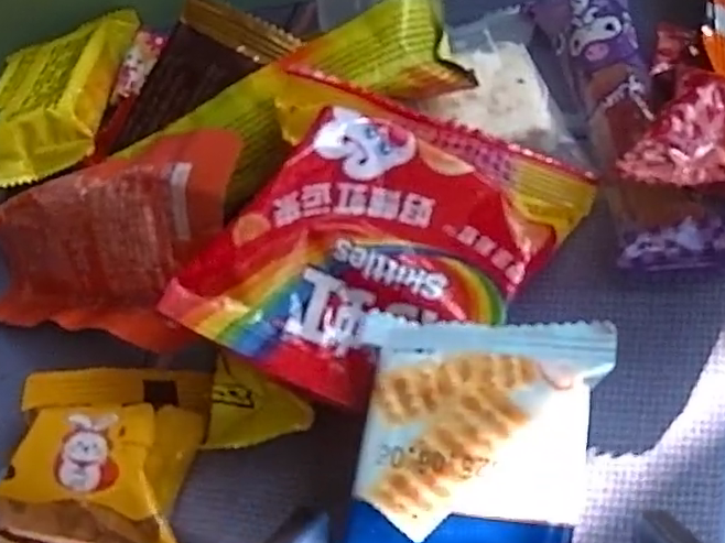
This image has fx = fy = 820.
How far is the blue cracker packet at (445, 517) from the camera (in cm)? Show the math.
Actual size ≈ 4.2 cm
Edge pixels: (352, 506), (572, 532)
Size in pixels = √((572 − 352)² + (532 − 506)²) = 222 px
Depth = focal length × actual size ÷ size in pixels = 820 × 4.2 ÷ 222 = 15.5 cm
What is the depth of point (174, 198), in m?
0.193
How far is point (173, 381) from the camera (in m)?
0.194
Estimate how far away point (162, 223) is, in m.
0.198
